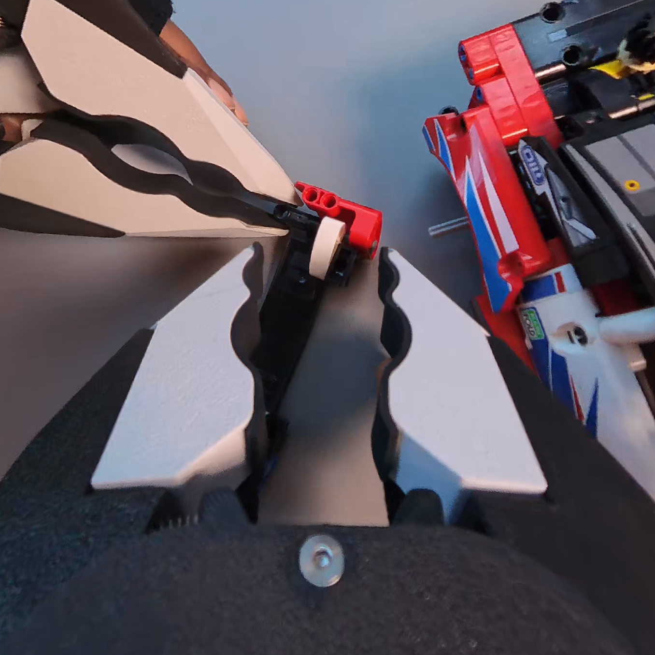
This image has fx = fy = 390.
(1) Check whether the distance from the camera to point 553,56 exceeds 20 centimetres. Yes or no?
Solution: No
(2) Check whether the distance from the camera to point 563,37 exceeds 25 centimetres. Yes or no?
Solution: No
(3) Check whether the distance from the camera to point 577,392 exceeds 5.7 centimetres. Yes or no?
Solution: Yes
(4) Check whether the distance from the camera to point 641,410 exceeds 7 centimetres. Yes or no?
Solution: Yes
